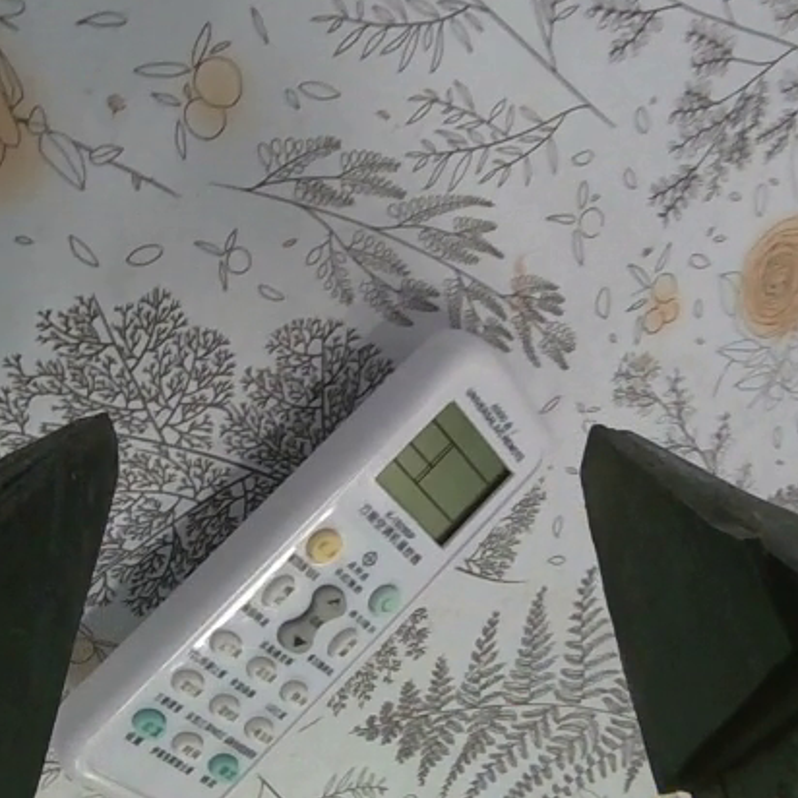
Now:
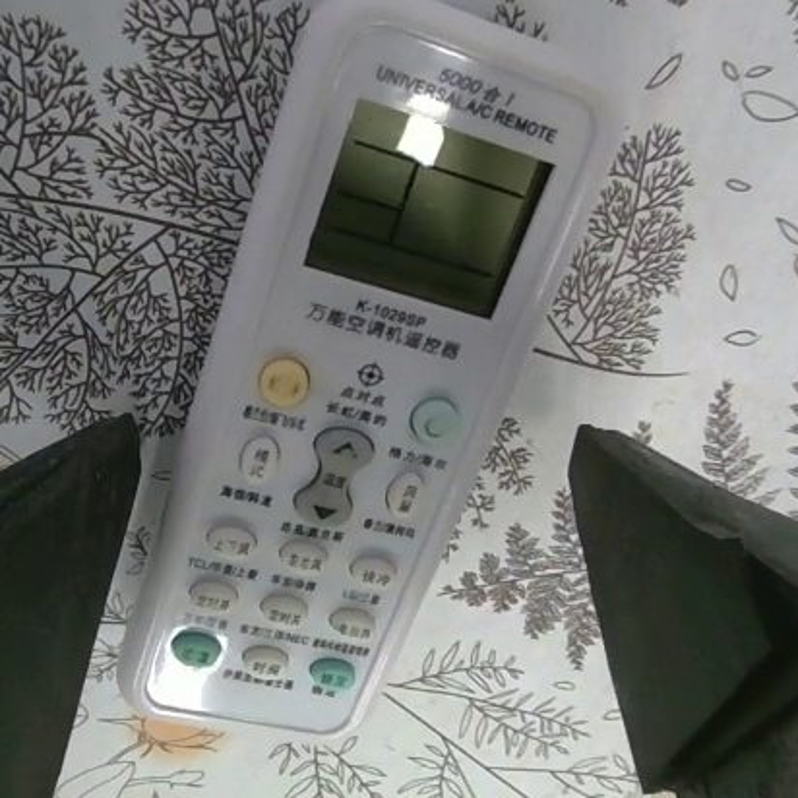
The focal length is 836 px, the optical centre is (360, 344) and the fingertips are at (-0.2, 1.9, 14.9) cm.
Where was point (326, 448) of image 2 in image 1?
[324, 598]
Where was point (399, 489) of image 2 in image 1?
[345, 639]
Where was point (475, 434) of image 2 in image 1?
[401, 616]
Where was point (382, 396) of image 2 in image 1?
[367, 574]
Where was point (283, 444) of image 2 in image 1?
[297, 586]
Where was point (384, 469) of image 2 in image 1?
[341, 623]
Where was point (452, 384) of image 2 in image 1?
[405, 580]
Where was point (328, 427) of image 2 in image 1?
[328, 584]
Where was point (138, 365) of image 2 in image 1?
[202, 563]
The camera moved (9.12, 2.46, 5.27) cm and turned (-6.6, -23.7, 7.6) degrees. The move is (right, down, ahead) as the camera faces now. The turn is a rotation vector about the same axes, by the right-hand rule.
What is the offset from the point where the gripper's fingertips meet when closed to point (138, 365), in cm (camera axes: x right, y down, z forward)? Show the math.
Match in image 1: (202, 563)
Lens distortion: small
With the camera's turn undone = (202, 563) rotated by (6.6, 23.7, -7.6) degrees = (576, 460)
Disparity in x = 576 − 138 = 438 px
Pixels from centre = 576 − 360 = 216 px
Depth = (focal length × move right − pixels from centre × move ahead) ÷ disparity = (836 × 9.12 − 216 × 5.27) ÷ 438 = (7624.32 − 1138.32) ÷ 438 = 6486 ÷ 438 = 14.8 cm
Right of the camera = (x − centre x) × depth ÷ focal length = (138 − 360) × 14.8 ÷ 836 = -3.9 cm
Down from the camera = (y − centre y) × depth ÷ focal length = (365 − 344) × 14.8 ÷ 836 = 0.4 cm
Offset = (right, down, depth) − fingertips = (-3.9, 0.4, 14.8) − (-0.2, 1.9, 14.9) = (-3.7, -1.5, -0.1) cm
Between the fingers? maybe
